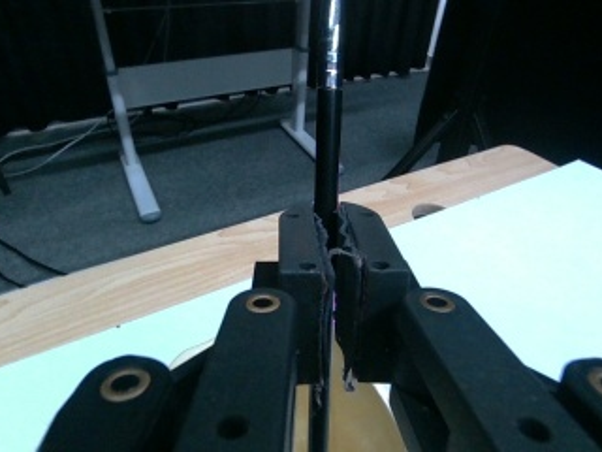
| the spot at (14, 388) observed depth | 27 centimeters |
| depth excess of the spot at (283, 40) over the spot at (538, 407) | 199 centimeters |
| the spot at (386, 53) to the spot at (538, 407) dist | 267 centimeters |
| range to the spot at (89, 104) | 191 centimeters |
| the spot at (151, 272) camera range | 39 centimeters |
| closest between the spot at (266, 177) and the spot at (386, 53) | The spot at (266, 177) |
